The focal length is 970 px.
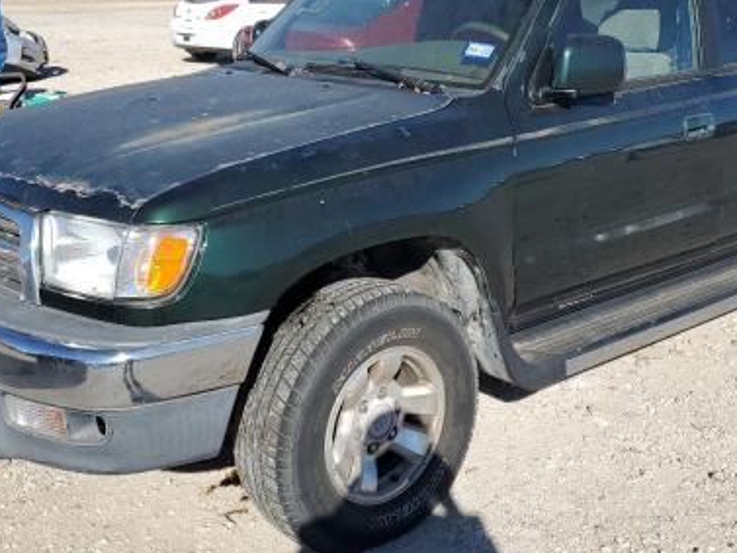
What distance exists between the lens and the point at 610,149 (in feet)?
11.6

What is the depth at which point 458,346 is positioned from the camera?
3.21 meters

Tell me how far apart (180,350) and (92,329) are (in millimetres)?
259

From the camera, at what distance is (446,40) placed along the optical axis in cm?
359

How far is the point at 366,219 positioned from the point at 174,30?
50.9 ft

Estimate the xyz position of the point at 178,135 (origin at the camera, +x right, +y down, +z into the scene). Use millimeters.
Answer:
(-604, -450, 3108)

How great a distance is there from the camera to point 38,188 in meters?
2.86

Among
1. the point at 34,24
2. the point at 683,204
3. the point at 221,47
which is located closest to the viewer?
the point at 683,204

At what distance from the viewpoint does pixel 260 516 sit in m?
3.41

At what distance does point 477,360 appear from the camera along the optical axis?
11.5 ft

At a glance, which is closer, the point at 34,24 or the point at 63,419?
the point at 63,419

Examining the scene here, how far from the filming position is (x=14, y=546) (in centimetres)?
326

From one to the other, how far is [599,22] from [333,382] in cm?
182

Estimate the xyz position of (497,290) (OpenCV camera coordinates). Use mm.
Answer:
(444, 46, 3327)

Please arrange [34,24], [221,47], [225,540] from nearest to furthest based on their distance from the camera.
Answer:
[225,540]
[221,47]
[34,24]

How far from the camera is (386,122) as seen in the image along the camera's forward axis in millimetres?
3089

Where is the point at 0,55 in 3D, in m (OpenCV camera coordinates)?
(-4.07, -2.45, 10.83)

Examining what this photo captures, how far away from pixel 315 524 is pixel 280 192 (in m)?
1.03

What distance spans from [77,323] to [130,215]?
13.8 inches

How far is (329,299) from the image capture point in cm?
296

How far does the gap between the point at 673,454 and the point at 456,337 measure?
1179 millimetres

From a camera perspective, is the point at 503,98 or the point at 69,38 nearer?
the point at 503,98

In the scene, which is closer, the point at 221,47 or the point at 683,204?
the point at 683,204
